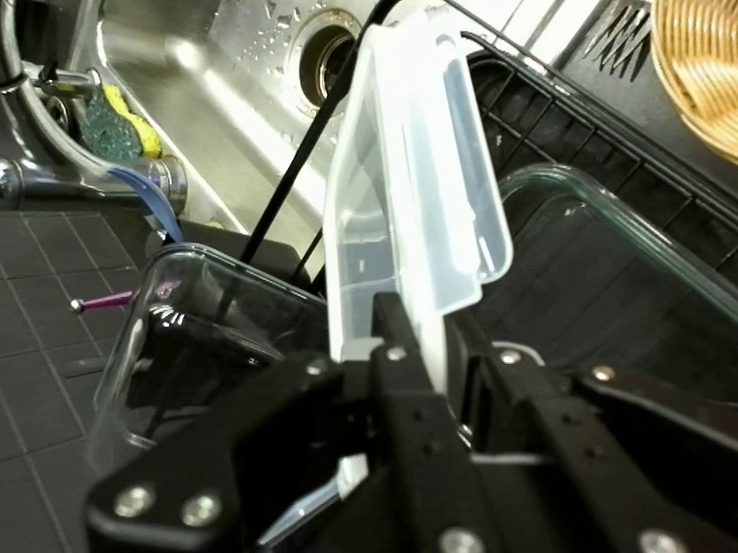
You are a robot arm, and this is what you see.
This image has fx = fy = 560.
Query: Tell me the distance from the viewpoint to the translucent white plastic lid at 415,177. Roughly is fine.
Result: 17 centimetres.
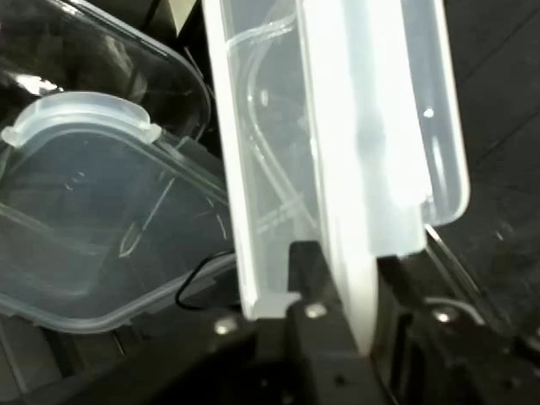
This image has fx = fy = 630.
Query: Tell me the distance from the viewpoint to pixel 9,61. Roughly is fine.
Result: 31 centimetres.
